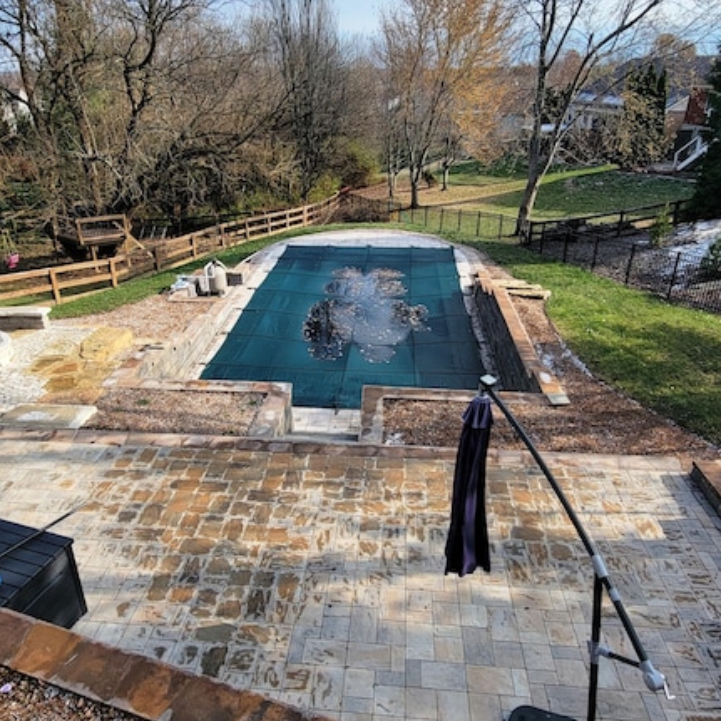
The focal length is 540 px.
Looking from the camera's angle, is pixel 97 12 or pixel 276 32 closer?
pixel 97 12

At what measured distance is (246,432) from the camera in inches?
278

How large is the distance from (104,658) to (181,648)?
1.31m

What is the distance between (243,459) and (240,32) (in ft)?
72.8

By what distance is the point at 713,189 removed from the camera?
20147 millimetres

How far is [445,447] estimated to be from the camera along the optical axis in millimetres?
6629

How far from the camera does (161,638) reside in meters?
4.04

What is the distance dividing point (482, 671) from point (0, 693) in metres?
2.98

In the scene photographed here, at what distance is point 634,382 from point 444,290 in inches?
253

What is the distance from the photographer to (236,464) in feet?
19.9

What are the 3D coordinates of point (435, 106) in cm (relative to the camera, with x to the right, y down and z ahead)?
(380, -1307, 2773)

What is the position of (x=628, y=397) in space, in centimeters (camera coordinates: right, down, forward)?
(382, 52, 802)

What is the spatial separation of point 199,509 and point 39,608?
1874 millimetres

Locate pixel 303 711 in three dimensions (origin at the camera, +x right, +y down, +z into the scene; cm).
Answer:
(-28, 167, 261)

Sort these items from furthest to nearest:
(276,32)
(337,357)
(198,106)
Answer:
(276,32), (198,106), (337,357)

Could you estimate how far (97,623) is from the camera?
414 cm

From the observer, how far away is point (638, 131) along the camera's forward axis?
24.3m

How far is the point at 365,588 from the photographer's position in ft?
14.9

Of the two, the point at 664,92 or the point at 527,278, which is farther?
the point at 664,92

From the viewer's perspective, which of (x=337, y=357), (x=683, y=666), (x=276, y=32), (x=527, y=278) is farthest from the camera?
(x=276, y=32)

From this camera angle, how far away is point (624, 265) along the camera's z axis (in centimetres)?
1589

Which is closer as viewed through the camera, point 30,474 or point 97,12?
point 30,474

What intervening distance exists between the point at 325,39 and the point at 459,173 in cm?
1718
